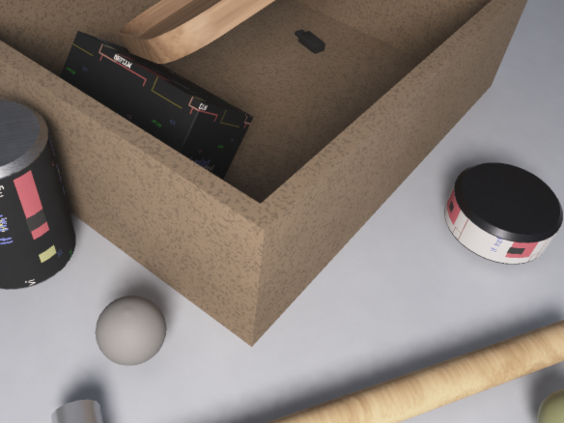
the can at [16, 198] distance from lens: 13.5 inches
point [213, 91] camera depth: 22.3 inches
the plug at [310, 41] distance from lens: 24.6 inches
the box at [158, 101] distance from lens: 16.3 inches
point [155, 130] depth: 16.4 inches
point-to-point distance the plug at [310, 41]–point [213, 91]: 5.1 inches
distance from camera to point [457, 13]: 23.0 inches
